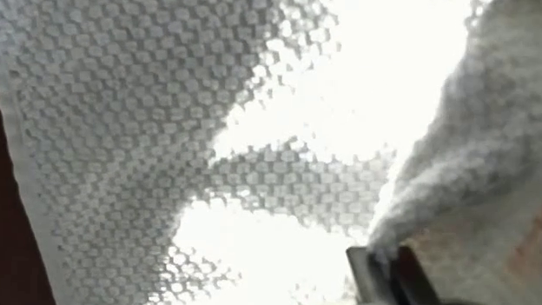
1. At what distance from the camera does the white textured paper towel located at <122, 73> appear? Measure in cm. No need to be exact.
around 20 cm
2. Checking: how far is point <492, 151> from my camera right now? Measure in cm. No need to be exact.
around 16 cm
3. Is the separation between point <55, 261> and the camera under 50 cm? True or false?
true
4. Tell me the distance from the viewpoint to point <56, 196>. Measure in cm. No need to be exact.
around 21 cm
